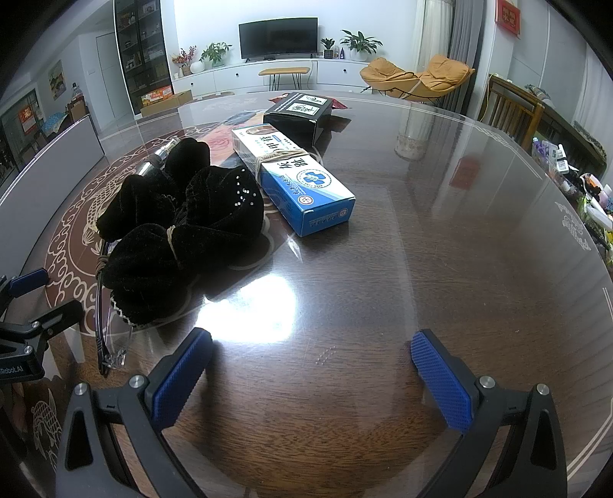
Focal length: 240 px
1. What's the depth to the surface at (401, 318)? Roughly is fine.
About 121 millimeters
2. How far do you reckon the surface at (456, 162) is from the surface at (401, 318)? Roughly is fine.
About 233 millimeters
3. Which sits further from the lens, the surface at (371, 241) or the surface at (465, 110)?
The surface at (465, 110)
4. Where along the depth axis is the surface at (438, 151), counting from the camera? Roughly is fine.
About 249 millimeters
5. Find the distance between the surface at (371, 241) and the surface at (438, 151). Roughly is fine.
About 204 millimeters
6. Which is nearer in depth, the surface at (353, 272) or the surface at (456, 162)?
The surface at (353, 272)
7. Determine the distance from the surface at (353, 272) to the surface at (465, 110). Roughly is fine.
About 2660 millimeters
